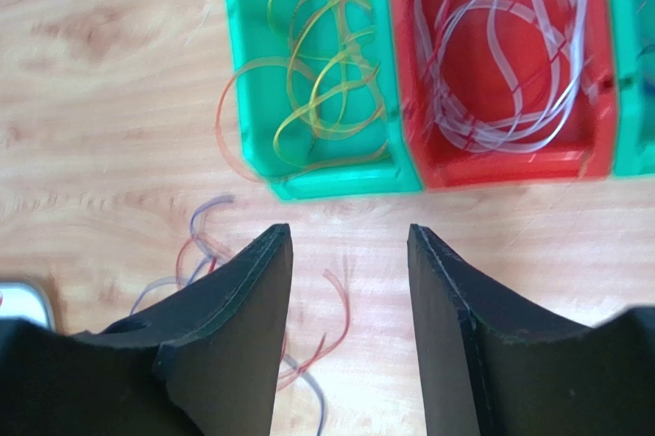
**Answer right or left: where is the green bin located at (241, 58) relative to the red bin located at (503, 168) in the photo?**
left

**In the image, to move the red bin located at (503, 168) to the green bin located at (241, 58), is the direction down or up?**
up

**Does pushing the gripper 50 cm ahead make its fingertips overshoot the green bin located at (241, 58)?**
yes

